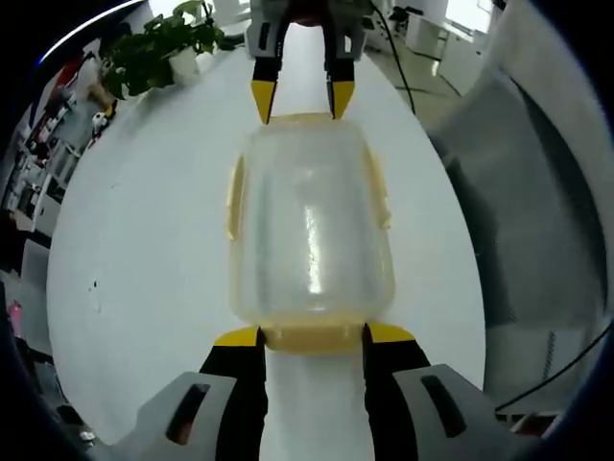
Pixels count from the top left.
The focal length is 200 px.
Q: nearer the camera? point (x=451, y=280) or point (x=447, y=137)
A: point (x=451, y=280)
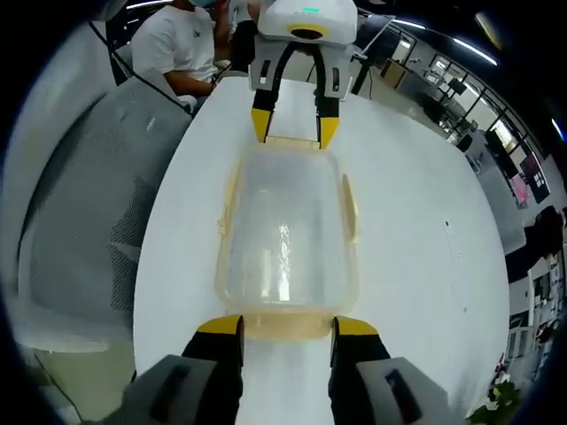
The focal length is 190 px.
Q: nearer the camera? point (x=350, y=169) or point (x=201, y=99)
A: point (x=350, y=169)
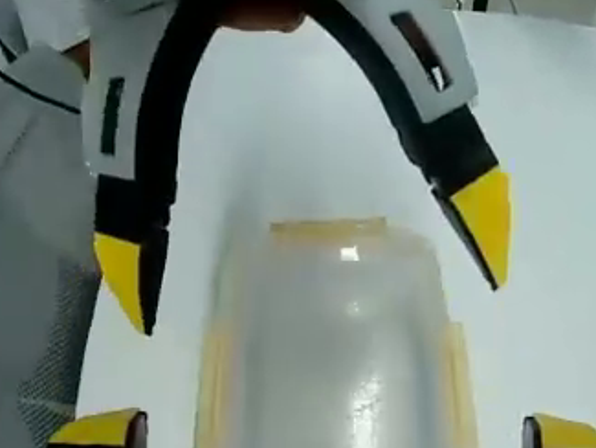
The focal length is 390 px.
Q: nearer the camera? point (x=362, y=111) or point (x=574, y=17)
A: point (x=362, y=111)
